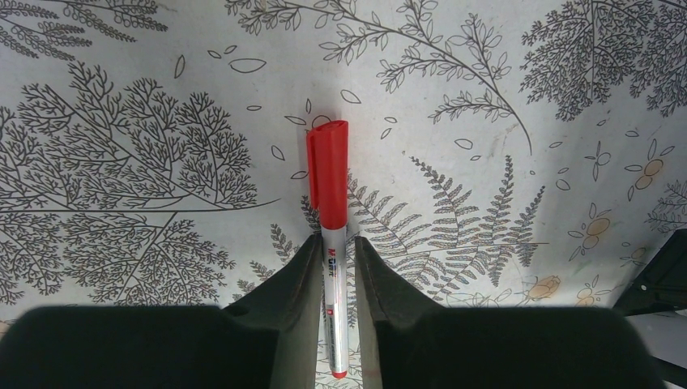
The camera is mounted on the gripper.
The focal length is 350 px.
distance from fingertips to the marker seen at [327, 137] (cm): 4.9
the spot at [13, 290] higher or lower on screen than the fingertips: lower
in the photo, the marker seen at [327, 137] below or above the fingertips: above
